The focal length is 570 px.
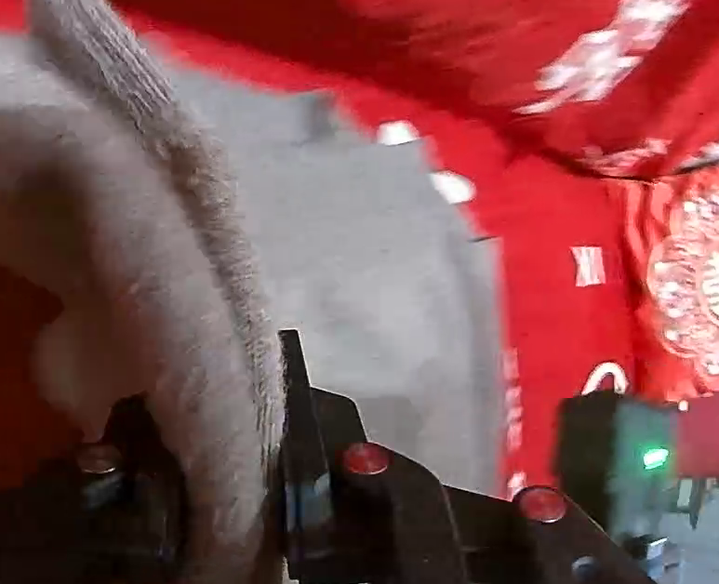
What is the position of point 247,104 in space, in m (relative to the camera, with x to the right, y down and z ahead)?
(-0.056, -0.096, 0.277)

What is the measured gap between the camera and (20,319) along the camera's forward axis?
0.190 meters

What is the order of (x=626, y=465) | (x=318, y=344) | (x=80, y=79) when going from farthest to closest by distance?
(x=318, y=344)
(x=626, y=465)
(x=80, y=79)

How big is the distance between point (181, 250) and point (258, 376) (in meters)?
0.026

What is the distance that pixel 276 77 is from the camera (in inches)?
12.11

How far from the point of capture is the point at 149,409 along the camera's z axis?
0.093 m

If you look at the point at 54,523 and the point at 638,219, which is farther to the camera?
the point at 638,219

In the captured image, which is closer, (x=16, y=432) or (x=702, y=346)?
(x=16, y=432)

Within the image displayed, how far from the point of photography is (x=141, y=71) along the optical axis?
0.092 m

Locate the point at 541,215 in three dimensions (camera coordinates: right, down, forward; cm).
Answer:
(20.8, -7.9, 62.0)

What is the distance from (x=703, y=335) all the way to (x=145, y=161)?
3.562 feet

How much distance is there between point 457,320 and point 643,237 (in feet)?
2.498

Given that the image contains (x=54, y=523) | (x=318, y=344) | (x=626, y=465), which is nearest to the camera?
(x=54, y=523)

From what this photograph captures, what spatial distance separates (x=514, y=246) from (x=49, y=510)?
1.709 ft

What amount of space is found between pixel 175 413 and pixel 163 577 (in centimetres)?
2.8

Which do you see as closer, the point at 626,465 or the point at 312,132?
the point at 626,465

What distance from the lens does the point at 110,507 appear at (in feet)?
0.247

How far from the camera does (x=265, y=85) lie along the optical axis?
0.993 feet

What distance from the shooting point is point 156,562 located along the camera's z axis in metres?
0.070

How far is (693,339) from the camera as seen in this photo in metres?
0.931

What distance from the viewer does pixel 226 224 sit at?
100 mm

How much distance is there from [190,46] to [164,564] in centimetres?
25.7

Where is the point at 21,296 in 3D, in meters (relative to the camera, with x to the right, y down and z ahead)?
(-0.126, 0.005, 0.190)
